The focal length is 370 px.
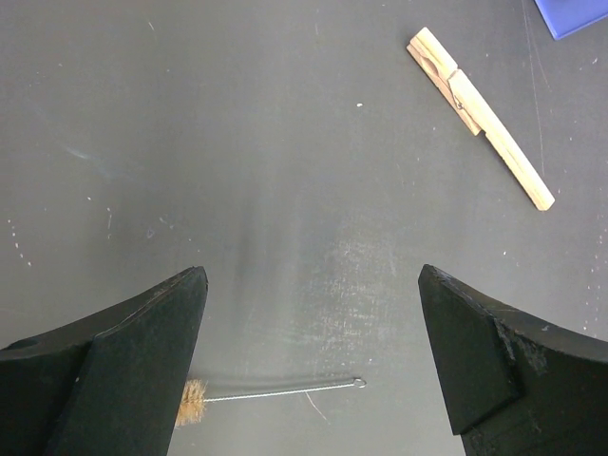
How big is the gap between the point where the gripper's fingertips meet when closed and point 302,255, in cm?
10.6

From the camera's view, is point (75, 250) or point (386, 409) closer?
point (75, 250)

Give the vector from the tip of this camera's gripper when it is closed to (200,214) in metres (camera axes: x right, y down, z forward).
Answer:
(-0.070, -0.028, 0.087)

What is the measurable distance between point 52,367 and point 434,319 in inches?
4.37

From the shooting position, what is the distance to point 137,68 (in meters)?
0.226

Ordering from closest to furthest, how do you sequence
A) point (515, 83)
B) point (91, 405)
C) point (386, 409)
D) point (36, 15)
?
1. point (91, 405)
2. point (36, 15)
3. point (386, 409)
4. point (515, 83)

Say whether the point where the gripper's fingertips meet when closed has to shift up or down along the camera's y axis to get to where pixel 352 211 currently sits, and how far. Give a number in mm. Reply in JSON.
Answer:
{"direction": "up", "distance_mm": 31}

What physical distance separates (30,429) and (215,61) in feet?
0.746

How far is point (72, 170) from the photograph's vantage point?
0.709 feet

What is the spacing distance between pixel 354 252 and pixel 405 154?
8.3 centimetres

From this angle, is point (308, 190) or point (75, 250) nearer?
point (75, 250)

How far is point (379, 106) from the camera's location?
0.890 feet

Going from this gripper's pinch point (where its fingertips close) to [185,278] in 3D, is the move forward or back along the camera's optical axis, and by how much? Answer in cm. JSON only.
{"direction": "back", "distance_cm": 2.2}

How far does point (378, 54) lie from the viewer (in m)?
0.271

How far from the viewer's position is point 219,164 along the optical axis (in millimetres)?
240

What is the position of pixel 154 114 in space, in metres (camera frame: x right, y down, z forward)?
(-0.096, -0.071, 0.229)

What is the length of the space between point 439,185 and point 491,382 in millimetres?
216

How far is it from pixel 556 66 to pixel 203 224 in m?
0.324

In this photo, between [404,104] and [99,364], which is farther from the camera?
[404,104]

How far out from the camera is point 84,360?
0.071 m

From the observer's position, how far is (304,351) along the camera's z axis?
0.255 meters

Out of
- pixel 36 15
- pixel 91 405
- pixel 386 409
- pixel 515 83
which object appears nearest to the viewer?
pixel 91 405

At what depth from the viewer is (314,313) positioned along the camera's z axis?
10.13 inches

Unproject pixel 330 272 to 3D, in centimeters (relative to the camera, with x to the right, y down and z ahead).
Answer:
(1.5, 3.0, 26.0)

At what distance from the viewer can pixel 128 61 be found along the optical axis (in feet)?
0.737

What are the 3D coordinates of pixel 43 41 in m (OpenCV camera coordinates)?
(-0.154, -0.108, 0.212)

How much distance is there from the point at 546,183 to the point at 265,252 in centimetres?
24.8
